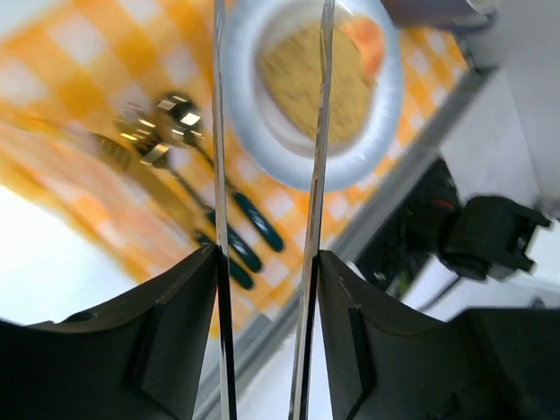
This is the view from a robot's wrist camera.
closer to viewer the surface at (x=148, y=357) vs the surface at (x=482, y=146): The surface at (x=148, y=357).
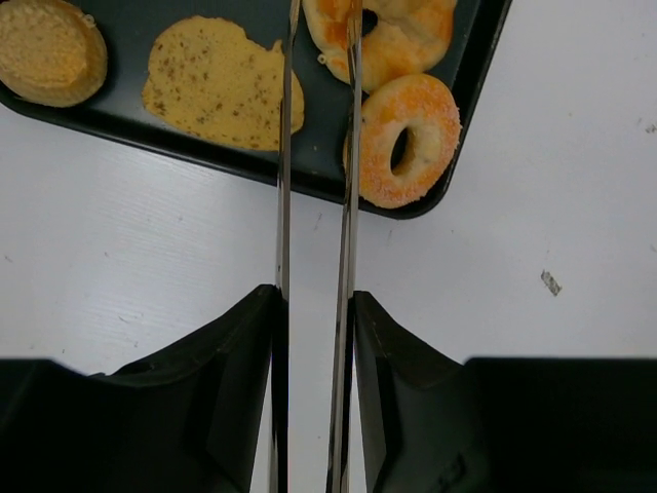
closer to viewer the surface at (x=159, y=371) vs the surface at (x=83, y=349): The surface at (x=159, y=371).
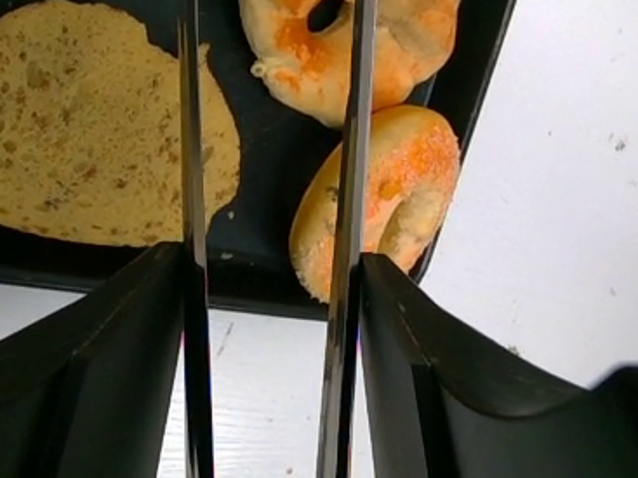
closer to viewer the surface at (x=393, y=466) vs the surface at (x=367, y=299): The surface at (x=393, y=466).
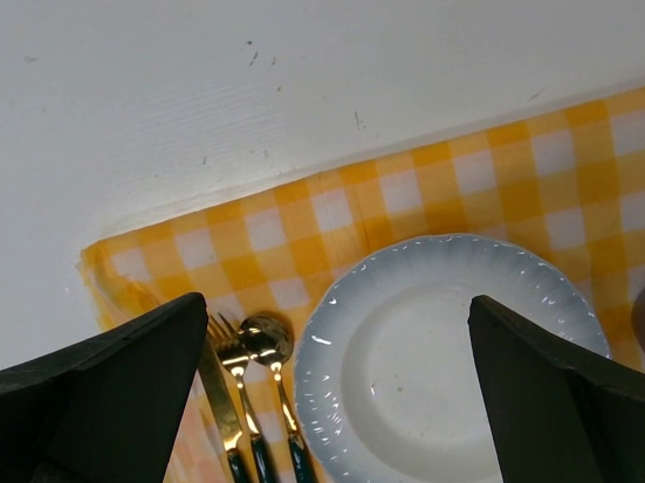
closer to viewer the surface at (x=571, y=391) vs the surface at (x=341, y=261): The surface at (x=571, y=391).
